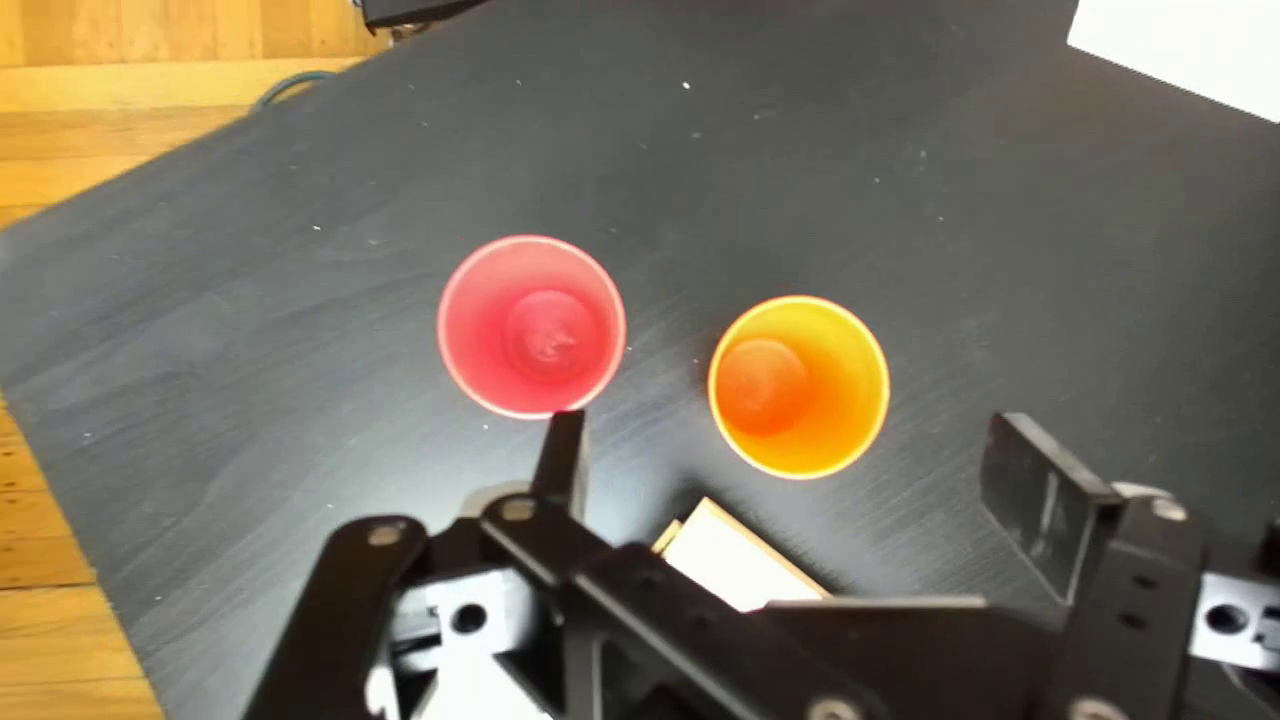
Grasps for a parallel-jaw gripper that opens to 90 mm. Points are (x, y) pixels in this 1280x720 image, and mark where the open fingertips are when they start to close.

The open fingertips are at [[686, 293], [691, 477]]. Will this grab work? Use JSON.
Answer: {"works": false, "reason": "slips"}

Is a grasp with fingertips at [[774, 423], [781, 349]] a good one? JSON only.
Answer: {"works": false, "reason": "misses"}

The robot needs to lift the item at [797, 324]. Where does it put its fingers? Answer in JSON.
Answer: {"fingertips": [[781, 481], [790, 293]]}

